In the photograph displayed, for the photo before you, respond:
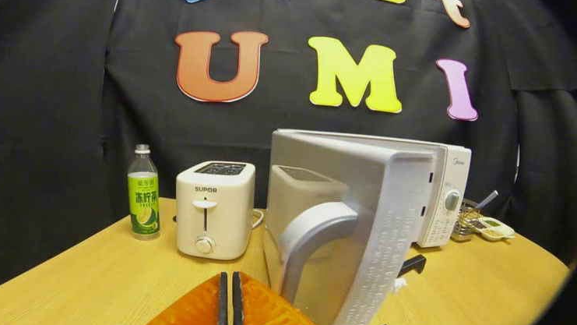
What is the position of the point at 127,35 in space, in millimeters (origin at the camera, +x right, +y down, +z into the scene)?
(-538, -529, 637)

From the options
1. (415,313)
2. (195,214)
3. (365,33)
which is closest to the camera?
(415,313)

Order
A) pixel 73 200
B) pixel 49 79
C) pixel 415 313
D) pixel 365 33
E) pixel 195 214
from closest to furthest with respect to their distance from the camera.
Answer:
pixel 415 313 → pixel 195 214 → pixel 49 79 → pixel 73 200 → pixel 365 33

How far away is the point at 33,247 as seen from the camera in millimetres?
405

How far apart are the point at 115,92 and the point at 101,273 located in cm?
68.8

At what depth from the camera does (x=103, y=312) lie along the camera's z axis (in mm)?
186

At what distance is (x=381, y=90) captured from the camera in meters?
0.787

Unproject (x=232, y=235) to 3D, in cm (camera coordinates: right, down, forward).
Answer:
(-8.8, 13.7, 38.4)

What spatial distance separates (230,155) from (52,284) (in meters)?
0.629

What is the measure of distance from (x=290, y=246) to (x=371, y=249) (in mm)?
45

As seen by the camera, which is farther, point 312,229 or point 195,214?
point 195,214

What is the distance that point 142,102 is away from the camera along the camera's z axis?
0.684m

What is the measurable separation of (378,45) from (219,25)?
56.4 centimetres

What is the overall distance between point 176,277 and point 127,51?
81.9 centimetres

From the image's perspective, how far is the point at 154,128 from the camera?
70.3cm

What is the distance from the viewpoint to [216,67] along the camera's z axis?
2.375ft

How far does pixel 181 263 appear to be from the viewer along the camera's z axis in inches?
13.84

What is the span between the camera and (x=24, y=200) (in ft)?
1.283

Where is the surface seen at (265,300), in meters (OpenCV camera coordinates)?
(-0.008, 0.079, 0.109)

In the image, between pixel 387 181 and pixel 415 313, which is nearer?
pixel 387 181

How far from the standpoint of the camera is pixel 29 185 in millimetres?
411

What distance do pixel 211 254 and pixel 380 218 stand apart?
0.343 metres

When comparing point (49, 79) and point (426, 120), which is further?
point (426, 120)
